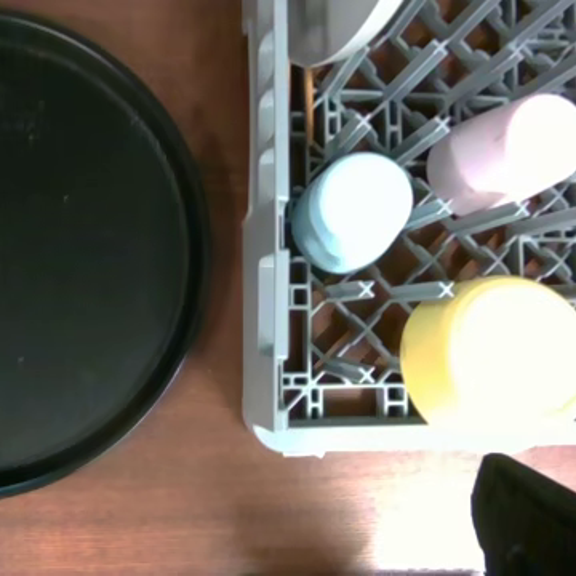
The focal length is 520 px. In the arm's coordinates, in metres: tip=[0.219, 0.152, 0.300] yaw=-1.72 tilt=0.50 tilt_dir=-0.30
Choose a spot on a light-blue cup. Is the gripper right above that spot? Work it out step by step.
Light-blue cup: at (351, 208)
Where the gripper would land: (191, 357)
Gap right in the picture ≈ 0.094 m
Gap up in the picture ≈ 0.096 m
Picture right, in the arm's axes = (cos(yaw), sin(yaw)) = (cos(-1.72), sin(-1.72)) = (-0.149, -0.989)
Picture up, in the arm's axes = (-sin(yaw), cos(yaw)) = (0.989, -0.149)
Move = gap right * picture right + gap up * picture up = 0.094 * (-0.149, -0.989) + 0.096 * (0.989, -0.149) = (0.081, -0.107) m
New position = tip + move = (0.219, 0.152) + (0.081, -0.107) = (0.300, 0.045) m
Distance to move = sqrt(0.081^2 + (-0.107)^2) = 0.134 m
Lined up (within 0.02 m)? 0.134 >= 0.02, so no
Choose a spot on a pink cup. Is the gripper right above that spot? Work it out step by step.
Pink cup: at (509, 151)
Where the gripper would land: (191, 357)
Gap right in the picture ≈ 0.197 m
Gap up in the picture ≈ 0.136 m
Picture right, in the arm's axes = (cos(yaw), sin(yaw)) = (cos(-1.72), sin(-1.72)) = (-0.149, -0.989)
Picture up, in the arm's axes = (-sin(yaw), cos(yaw)) = (0.989, -0.149)
Move = gap right * picture right + gap up * picture up = 0.197 * (-0.149, -0.989) + 0.136 * (0.989, -0.149) = (0.105, -0.215) m
New position = tip + move = (0.219, 0.152) + (0.105, -0.215) = (0.324, -0.063) m
Distance to move = sqrt(0.105^2 + (-0.215)^2) = 0.239 m
Lined up (within 0.02 m)? 0.239 >= 0.02, so no
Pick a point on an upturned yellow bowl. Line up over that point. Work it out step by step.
Upturned yellow bowl: at (501, 352)
Where the gripper would land: (191, 357)
Gap right in the picture ≈ 0.186 m
Gap up in the picture ≈ 0.010 m
Picture right, in the arm's axes = (cos(yaw), sin(yaw)) = (cos(-1.72), sin(-1.72)) = (-0.149, -0.989)
Picture up, in the arm's axes = (-sin(yaw), cos(yaw)) = (0.989, -0.149)
Move = gap right * picture right + gap up * picture up = 0.186 * (-0.149, -0.989) + 0.010 * (0.989, -0.149) = (-0.018, -0.185) m
New position = tip + move = (0.219, 0.152) + (-0.018, -0.185) = (0.201, -0.033) m
Distance to move = sqrt((-0.018)^2 + (-0.185)^2) = 0.186 m
Lined up to begin with (within 0.02 m)? 0.186 >= 0.02, so no
